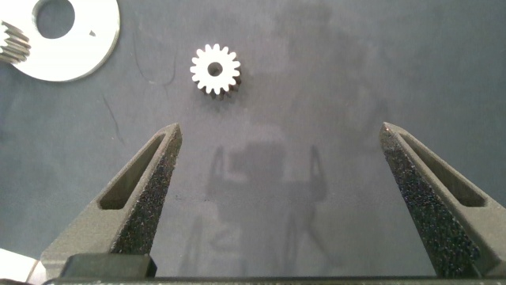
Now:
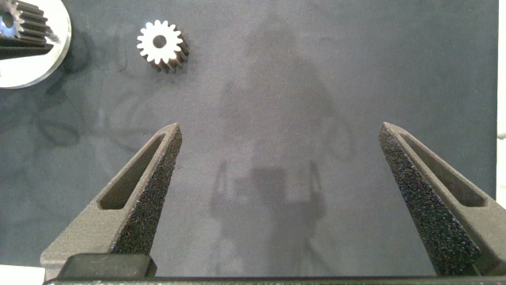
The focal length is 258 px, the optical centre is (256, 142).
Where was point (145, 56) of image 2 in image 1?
[196, 82]
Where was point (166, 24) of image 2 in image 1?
[226, 51]
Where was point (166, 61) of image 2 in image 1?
[217, 92]
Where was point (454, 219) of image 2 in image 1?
on the gripper
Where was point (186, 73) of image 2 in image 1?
[233, 102]
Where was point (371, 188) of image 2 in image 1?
[396, 267]
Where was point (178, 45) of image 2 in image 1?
[233, 77]
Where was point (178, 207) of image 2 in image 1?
[197, 239]
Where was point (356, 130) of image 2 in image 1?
[397, 204]
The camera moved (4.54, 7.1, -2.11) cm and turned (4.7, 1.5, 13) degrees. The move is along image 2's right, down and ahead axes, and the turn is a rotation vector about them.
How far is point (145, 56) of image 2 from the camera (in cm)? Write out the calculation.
In image 1: (196, 82)
Lens distortion: small
Without the rotation = (196, 82) rotated by (-4.7, -1.5, -13) degrees = (180, 119)
Parallax in y = 119 − 56 = 63 px
Pixels from centre = 119 − 142 = -23 px
Depth = (focal length × move down − pixels from centre × move ahead) / parallax = (258 × 7.1 − (-23) × (-2.11)) / 63 = (1831.8 − 48.53) / 63 = 1783.27 / 63 = 28.3 cm
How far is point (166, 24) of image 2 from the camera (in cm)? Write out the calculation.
In image 1: (226, 51)
Lens distortion: small
Without the rotation = (226, 51) rotated by (-4.7, -1.5, -13) degrees = (203, 83)
Parallax in y = 83 − 24 = 59 px
Pixels from centre = 83 − 142 = -59 px
Depth = (focal length × move down − pixels from centre × move ahead) / parallax = (258 × 7.1 − (-59) × (-2.11)) / 59 = (1831.8 − 124.49) / 59 = 1707.31 / 59 = 28.9 cm
